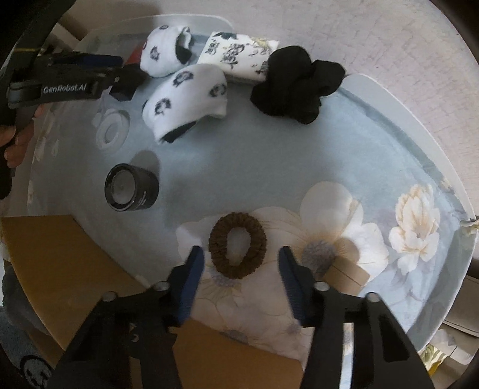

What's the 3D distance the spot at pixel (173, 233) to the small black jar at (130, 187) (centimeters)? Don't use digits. five centimetres
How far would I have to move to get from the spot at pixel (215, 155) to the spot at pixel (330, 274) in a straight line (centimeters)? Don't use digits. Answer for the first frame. twelve centimetres
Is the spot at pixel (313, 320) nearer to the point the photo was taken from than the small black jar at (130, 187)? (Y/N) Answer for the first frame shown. Y
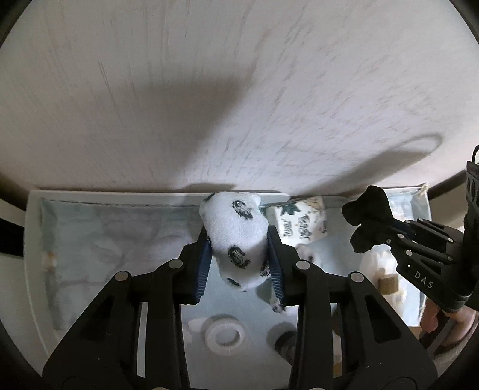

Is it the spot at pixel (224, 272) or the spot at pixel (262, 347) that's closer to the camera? the spot at pixel (224, 272)
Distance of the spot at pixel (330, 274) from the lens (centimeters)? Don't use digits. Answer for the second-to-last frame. eleven centimetres
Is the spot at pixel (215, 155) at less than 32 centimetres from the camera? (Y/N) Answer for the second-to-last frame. Y
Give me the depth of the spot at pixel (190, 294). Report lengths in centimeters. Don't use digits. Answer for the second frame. six centimetres
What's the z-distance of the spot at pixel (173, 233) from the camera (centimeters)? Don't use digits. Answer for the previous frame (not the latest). fourteen centimetres
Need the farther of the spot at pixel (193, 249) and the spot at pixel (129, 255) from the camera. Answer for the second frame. the spot at pixel (129, 255)
